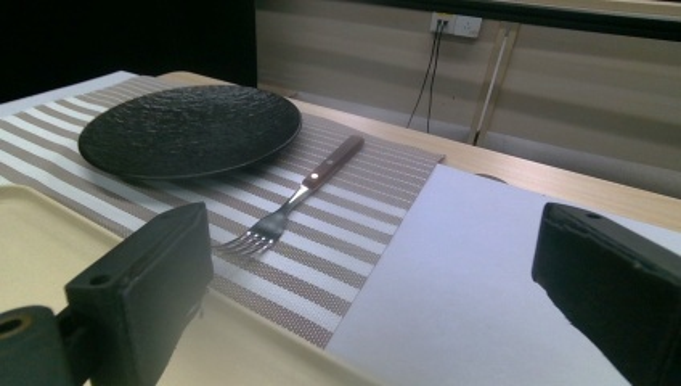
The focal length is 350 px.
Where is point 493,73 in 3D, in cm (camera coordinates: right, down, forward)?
(56.4, -43.7, 127.4)

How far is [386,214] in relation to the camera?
0.28 metres

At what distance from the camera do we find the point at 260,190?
0.969 feet

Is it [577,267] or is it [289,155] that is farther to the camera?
[289,155]

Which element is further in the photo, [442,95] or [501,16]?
[442,95]

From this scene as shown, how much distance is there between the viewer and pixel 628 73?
112.1 centimetres

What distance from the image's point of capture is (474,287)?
0.728ft

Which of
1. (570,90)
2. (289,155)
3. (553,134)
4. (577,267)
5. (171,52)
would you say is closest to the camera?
(577,267)

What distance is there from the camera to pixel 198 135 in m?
0.36

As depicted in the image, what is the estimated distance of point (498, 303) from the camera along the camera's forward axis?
213 mm

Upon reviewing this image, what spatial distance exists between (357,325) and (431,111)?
4.388 ft

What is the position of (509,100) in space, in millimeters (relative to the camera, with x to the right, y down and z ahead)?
(640, -346, 1309)

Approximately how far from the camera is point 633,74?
1.12m

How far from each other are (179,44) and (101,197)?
863mm

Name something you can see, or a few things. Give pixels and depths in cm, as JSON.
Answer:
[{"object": "fork", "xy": [297, 195], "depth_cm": 28.9}]

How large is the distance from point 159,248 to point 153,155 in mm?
285

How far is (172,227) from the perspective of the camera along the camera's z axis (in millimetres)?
77

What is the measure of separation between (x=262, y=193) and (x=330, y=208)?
5.9cm
